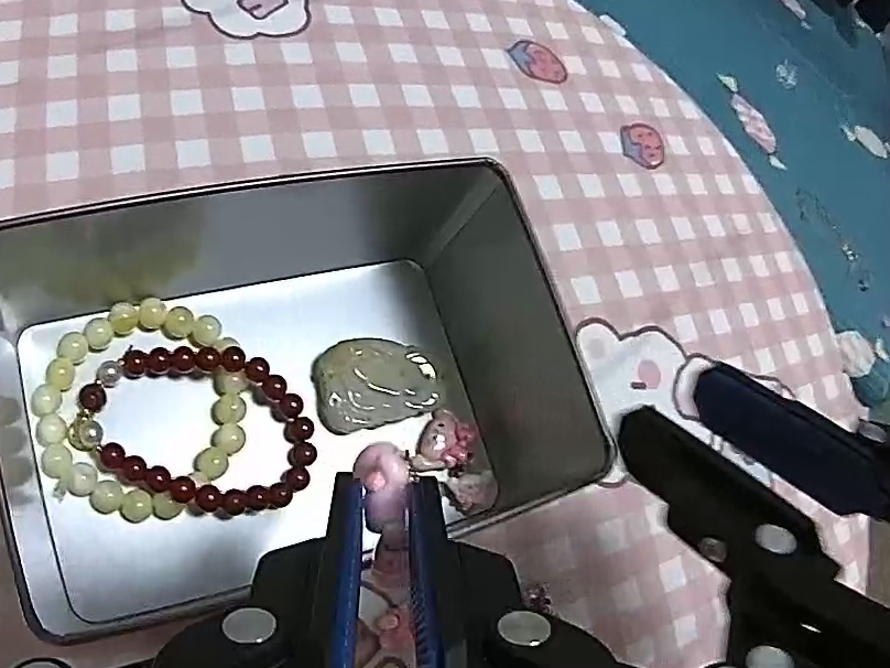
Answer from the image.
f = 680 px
object length the small charm seen at (367, 379): 4.0cm
the small charm seen at (367, 379) grip opening: 2.8cm
the small charm seen at (367, 379) z distance from camera: 21.4cm
